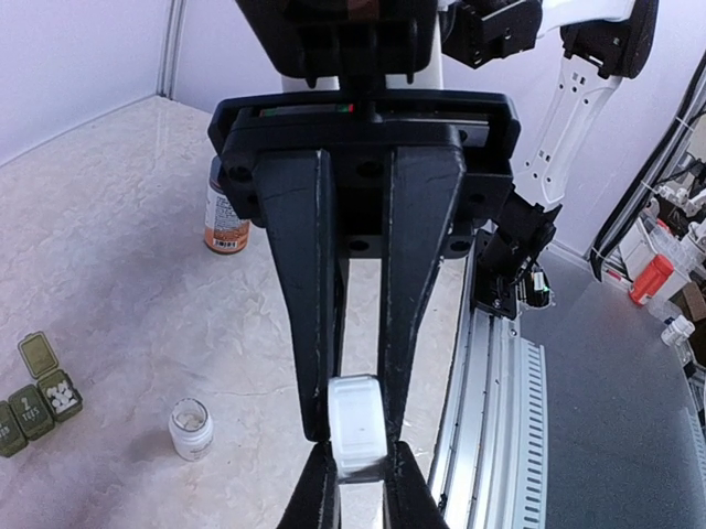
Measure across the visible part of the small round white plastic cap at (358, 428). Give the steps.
Physical size ≈ 1.2 cm
Opposite edges: (331, 432), (384, 426)
Size in the image = √((384 − 331)² + (432 − 426)²) = 53 px
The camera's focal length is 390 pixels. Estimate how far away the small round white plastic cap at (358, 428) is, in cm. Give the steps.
Depth = focal length × physical size / size in the image = 390 × 1.2 / 53 = 8.8 cm
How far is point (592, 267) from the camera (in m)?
0.696
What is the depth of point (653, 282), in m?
0.619
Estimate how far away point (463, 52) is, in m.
0.176
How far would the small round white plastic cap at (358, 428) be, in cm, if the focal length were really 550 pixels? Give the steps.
Depth = focal length × physical size / size in the image = 550 × 1.2 / 53 = 12.5 cm
